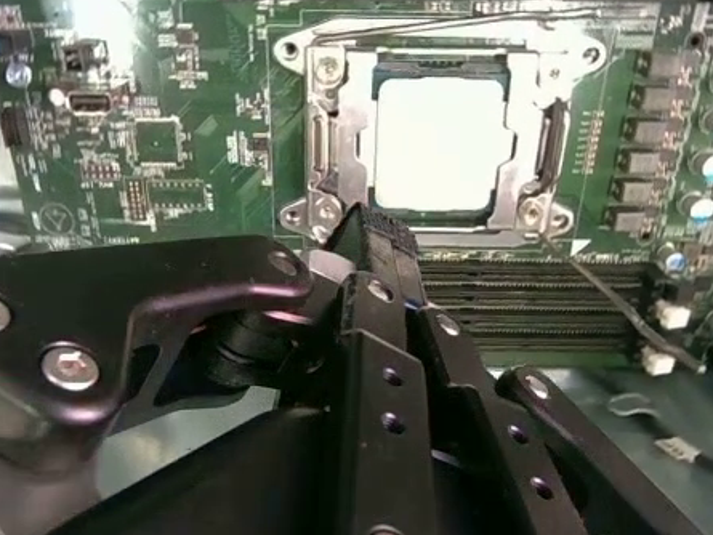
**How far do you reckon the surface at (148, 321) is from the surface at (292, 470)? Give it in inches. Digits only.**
1.1

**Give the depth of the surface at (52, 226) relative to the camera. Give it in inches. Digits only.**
9.0

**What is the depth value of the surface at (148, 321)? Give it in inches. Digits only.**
3.4

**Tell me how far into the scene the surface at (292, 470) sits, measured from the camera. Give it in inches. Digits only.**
3.1

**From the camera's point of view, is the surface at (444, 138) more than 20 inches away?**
nope

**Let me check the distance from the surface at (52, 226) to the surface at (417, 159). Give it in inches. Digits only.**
5.3

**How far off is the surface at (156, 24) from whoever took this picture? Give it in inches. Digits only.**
7.8

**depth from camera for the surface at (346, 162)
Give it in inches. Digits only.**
8.4

